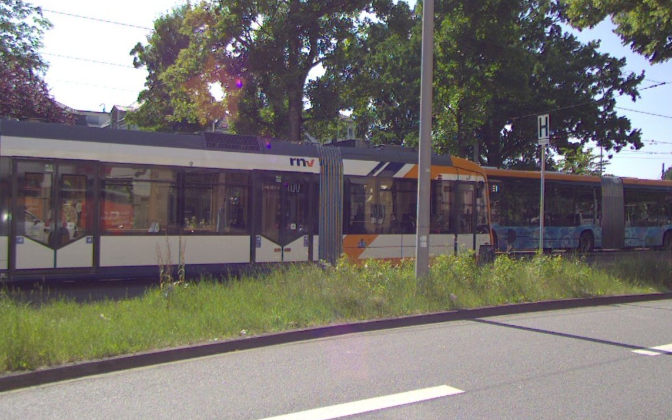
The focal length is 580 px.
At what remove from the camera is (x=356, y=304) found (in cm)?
864

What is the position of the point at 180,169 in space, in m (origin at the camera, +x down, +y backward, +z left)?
(-0.85, -12.56, 3.44)

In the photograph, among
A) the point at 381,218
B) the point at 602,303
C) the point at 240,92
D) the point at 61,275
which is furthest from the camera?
the point at 240,92

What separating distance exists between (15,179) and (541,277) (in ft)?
33.6

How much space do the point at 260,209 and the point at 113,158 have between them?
5.14m

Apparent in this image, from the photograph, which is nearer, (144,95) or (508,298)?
(508,298)

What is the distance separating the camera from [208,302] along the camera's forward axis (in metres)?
8.11

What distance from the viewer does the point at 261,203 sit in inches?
636

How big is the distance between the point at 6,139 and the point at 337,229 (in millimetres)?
7695

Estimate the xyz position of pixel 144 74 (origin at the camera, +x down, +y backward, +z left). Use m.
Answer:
(-9.46, -41.18, 13.94)

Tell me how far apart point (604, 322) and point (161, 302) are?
6.15m

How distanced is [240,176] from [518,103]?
36.2 m

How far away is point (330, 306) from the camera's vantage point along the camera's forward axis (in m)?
8.28

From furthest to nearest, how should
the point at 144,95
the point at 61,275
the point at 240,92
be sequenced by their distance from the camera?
the point at 144,95
the point at 240,92
the point at 61,275

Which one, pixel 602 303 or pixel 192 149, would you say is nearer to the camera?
pixel 602 303

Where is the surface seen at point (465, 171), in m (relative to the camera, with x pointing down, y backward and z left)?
(-1.07, -17.08, -3.74)

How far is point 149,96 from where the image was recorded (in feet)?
153

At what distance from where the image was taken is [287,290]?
28.6 feet

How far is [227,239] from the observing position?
1306 cm

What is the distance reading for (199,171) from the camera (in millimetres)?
13505

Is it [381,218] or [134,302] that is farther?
[381,218]

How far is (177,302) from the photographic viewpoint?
8076 millimetres

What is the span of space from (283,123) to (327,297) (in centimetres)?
1939
